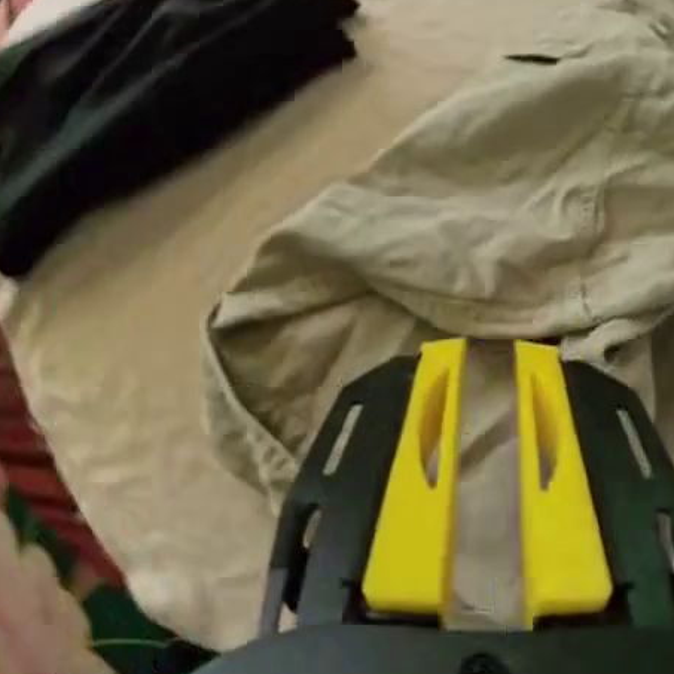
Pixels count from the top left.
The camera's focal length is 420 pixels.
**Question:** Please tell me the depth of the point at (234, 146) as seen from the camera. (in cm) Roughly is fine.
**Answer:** About 32 cm

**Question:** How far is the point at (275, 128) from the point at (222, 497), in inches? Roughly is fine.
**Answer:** About 11 in

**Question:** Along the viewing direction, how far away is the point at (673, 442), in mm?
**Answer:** About 212 mm

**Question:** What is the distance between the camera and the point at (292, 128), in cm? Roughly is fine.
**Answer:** About 31 cm

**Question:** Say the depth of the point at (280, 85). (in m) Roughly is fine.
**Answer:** About 0.31 m

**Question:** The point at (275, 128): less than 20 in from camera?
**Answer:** Yes

